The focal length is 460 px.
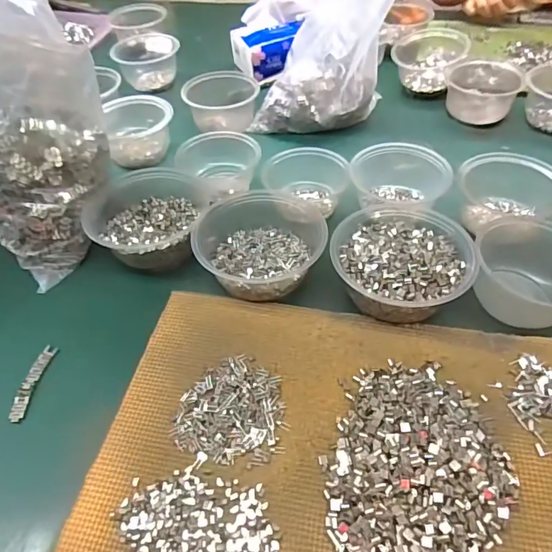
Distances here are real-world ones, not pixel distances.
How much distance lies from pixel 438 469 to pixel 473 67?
26.21 inches

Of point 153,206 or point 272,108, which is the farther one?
point 272,108

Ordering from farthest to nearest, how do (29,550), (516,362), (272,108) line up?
(272,108) → (516,362) → (29,550)

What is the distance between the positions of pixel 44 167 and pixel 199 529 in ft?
1.214

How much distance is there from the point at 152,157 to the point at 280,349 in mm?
370

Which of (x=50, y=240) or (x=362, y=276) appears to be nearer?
(x=362, y=276)

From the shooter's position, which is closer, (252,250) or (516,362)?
(516,362)

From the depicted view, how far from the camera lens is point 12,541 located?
34.1cm

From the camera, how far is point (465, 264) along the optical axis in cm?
43.7

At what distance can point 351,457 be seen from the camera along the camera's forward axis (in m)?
0.351

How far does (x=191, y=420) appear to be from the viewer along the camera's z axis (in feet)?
1.259

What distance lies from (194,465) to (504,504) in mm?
230

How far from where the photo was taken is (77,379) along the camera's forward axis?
501mm

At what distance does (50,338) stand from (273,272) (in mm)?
250

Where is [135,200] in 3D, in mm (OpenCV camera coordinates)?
(-172, -92, 562)

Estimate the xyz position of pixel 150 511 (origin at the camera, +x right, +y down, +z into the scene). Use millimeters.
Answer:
(-92, 173, 337)

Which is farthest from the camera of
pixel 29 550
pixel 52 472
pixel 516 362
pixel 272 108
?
pixel 272 108

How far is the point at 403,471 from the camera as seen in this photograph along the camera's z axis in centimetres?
33.6

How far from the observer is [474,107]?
0.684 m

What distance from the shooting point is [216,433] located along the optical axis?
0.374 metres

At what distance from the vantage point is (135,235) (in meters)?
0.516

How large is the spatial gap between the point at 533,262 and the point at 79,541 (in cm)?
47.8

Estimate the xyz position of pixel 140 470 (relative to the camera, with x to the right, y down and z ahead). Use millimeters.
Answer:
(-106, 152, 359)
